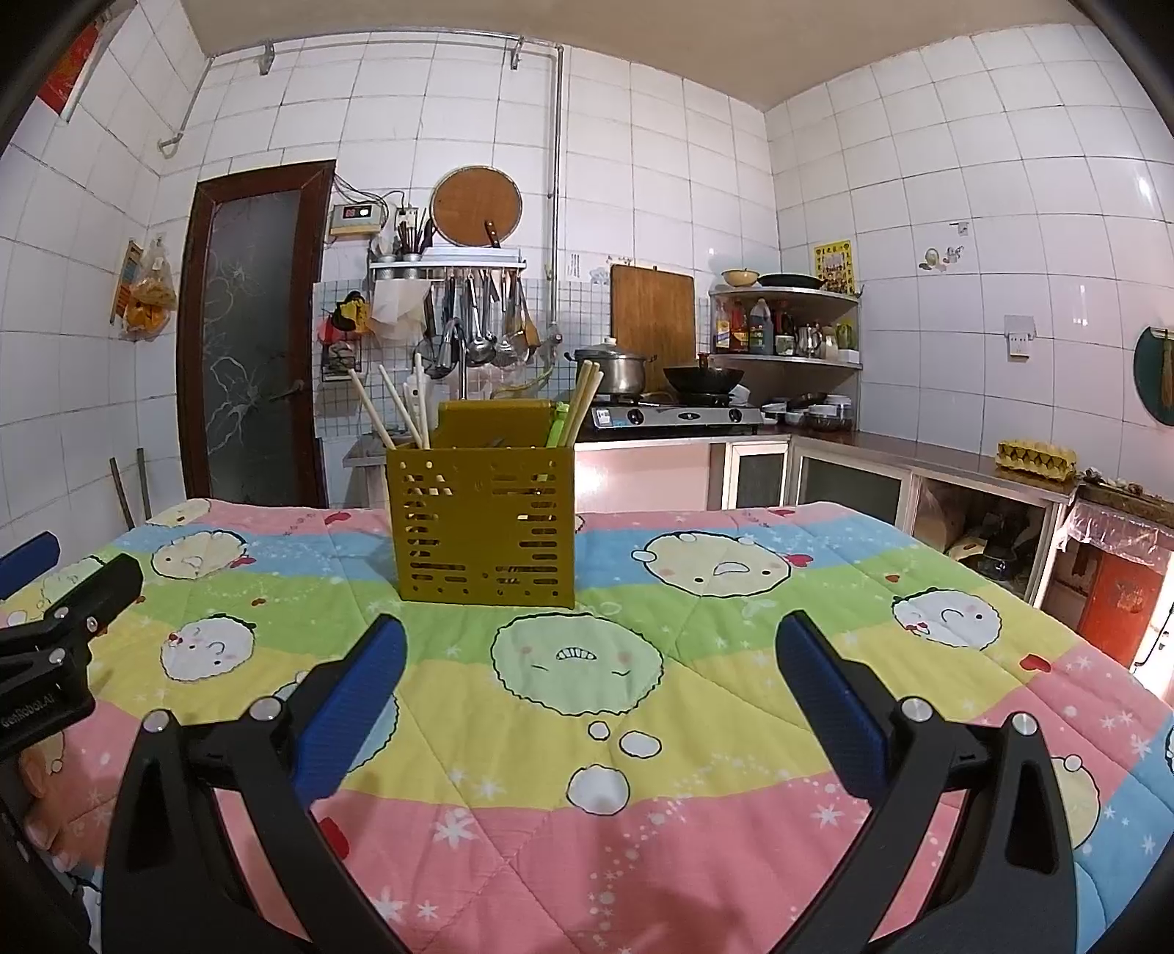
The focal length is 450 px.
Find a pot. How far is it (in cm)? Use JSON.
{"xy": [621, 369], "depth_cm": 147.3}
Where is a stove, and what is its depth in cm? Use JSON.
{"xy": [609, 422], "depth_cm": 136.9}
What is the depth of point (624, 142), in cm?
168.5
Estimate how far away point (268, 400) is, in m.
1.384
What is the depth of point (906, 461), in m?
1.153
